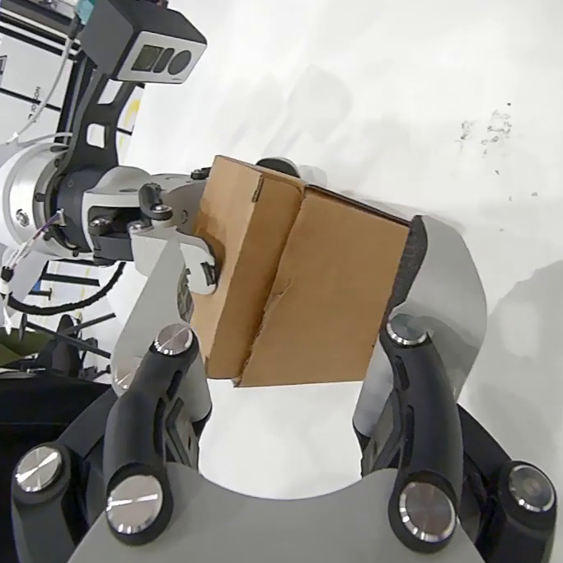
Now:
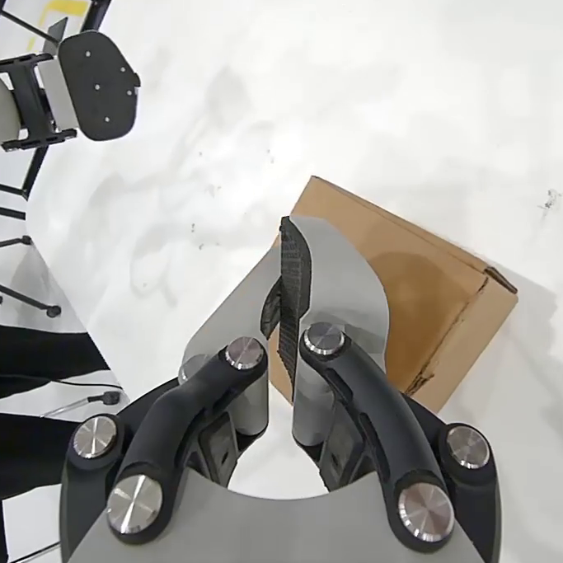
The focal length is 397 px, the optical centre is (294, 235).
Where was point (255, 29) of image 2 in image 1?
[237, 69]
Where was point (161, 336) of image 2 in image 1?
hidden
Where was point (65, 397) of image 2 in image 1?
hidden
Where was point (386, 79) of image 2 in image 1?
[328, 74]
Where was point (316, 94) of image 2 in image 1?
[281, 105]
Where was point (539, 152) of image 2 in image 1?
[449, 91]
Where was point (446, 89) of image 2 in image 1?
[372, 65]
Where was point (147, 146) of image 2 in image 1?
hidden
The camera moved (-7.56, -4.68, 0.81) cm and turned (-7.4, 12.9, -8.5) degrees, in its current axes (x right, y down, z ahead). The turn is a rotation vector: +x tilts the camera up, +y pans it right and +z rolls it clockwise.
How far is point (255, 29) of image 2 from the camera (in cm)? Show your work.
Same point in image 1: (237, 69)
Lens distortion: small
Corrected for the turn = (237, 69) rotated by (7.4, -12.9, 8.5) degrees = (167, -21)
Disparity in x = 167 - 255 = -88 px
Pixels from centre = 167 - 294 = -127 px
Depth = (focal length * move right - pixels from centre * move ahead) / disparity = (397 * (-7.56) - (-127) * 0.81) / (-88) = (-3001.32 - (-102.87)) / (-88) = -2898.45 / (-88) = 32.9 cm
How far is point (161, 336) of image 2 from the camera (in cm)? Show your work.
Same point in image 1: hidden, so can't triangulate
Depth: about 33.3 cm
